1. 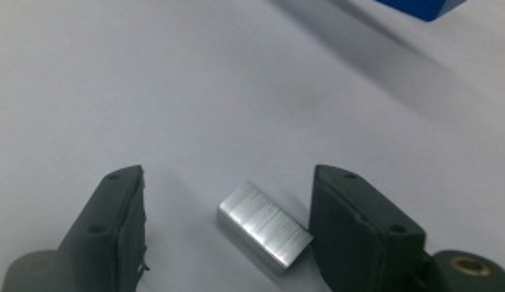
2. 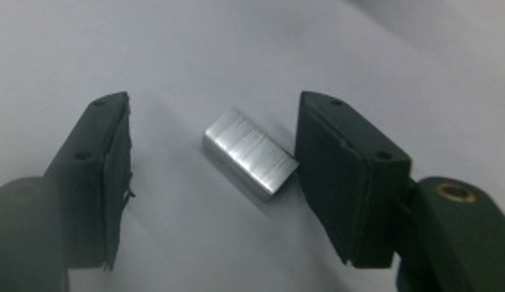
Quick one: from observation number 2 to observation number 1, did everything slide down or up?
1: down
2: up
1
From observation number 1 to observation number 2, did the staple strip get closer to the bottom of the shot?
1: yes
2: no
2
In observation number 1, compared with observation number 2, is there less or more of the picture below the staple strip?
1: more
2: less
2
